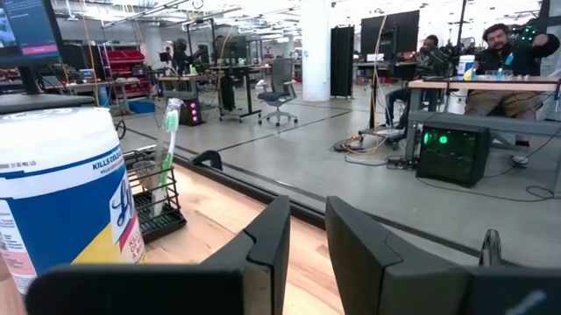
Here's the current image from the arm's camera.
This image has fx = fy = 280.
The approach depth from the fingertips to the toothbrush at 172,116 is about 29 centimeters.
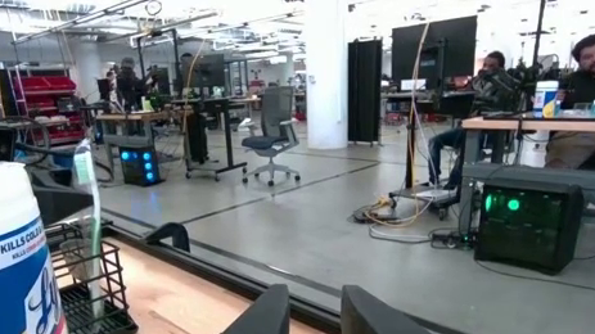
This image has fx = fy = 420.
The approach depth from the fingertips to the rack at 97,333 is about 27 centimeters.
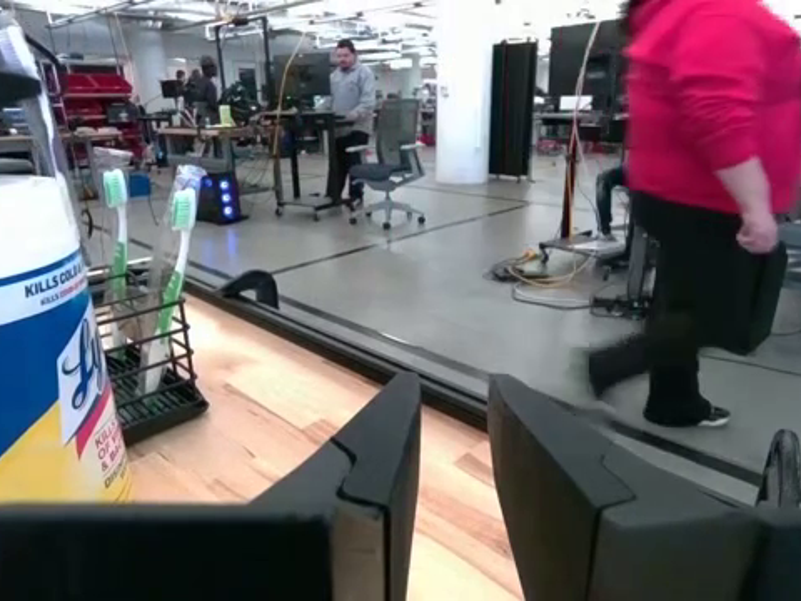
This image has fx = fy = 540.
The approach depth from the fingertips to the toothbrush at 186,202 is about 29 centimeters.
